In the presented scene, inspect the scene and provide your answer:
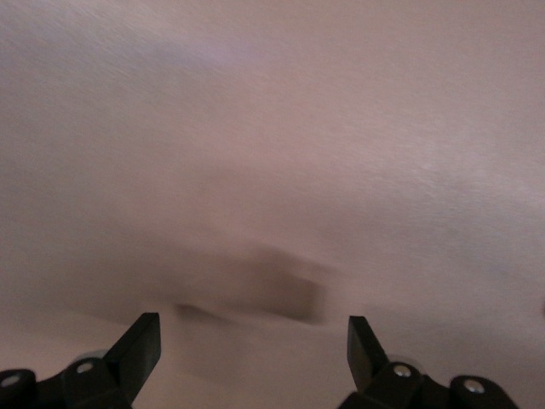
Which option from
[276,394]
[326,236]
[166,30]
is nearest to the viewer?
[166,30]

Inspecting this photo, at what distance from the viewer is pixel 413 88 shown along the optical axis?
144mm

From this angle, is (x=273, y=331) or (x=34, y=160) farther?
(x=273, y=331)

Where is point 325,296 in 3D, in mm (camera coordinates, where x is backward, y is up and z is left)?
(-167, -44, -26)

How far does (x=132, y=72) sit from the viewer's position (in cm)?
13.6

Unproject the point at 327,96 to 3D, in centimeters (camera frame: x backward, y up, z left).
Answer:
(-14.3, 4.9, -2.3)

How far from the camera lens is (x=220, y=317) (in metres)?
0.166

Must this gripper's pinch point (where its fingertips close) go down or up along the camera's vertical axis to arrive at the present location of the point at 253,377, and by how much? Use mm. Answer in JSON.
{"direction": "down", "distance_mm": 29}

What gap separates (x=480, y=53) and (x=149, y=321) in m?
0.185

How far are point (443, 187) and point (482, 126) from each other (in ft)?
0.105

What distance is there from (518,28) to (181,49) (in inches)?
5.66

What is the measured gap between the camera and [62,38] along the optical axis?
132mm

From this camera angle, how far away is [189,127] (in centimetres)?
14.3

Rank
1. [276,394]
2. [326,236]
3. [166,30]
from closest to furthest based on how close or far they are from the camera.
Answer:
[166,30], [326,236], [276,394]

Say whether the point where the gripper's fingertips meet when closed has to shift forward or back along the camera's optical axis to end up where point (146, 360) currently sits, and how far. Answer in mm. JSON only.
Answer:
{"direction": "back", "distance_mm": 28}

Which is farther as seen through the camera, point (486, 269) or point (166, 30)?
point (486, 269)

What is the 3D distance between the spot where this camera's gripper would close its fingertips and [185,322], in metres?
0.035

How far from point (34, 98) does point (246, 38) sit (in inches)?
3.62

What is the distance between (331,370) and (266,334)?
0.139ft

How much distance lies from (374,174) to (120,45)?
4.80 inches

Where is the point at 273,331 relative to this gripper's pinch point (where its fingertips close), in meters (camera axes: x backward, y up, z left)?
(-0.006, -0.002, -0.010)

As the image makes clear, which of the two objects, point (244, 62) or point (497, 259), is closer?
point (244, 62)

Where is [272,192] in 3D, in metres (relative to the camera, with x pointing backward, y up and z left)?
(-0.152, 0.007, 0.001)

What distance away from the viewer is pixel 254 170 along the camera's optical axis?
0.490ft

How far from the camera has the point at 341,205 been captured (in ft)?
0.511

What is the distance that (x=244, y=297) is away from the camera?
164 mm

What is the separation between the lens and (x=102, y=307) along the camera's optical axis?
161mm
